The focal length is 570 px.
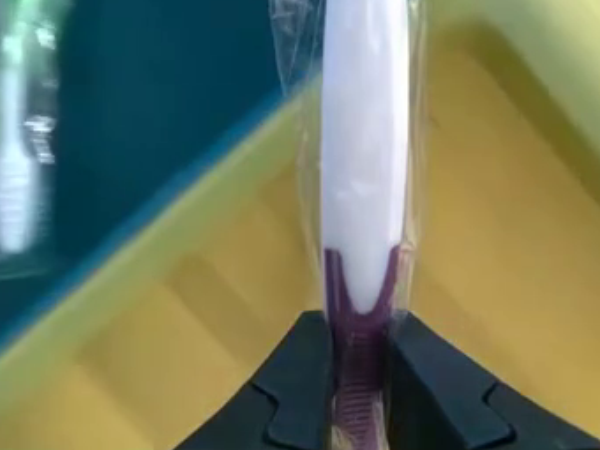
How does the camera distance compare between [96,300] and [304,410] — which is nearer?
[304,410]

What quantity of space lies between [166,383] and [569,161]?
0.515 feet

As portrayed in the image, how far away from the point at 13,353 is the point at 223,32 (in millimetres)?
124

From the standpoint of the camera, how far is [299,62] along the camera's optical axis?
185 mm

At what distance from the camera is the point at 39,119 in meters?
0.178

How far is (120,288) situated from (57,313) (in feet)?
0.067

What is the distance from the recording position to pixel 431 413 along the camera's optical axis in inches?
2.71

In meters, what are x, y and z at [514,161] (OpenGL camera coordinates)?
(0.072, 0.021, -0.190)

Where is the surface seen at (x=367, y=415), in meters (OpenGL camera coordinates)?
(0.011, -0.032, -0.095)

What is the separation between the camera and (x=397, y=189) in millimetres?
86

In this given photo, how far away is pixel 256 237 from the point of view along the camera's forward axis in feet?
0.647

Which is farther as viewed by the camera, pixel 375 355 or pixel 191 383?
pixel 191 383

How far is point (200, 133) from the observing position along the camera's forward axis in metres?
0.189

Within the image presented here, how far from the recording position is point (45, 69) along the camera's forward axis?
17.8 cm

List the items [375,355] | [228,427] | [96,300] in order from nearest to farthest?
[228,427]
[375,355]
[96,300]

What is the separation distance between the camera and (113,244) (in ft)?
0.618

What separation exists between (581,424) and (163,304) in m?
0.151

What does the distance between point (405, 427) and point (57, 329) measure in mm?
139

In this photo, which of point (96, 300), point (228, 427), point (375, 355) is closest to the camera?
point (228, 427)

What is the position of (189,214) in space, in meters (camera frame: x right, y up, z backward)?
(-0.034, 0.003, -0.176)

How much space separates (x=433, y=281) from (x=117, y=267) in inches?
4.04

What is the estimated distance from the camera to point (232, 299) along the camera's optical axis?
0.651 feet
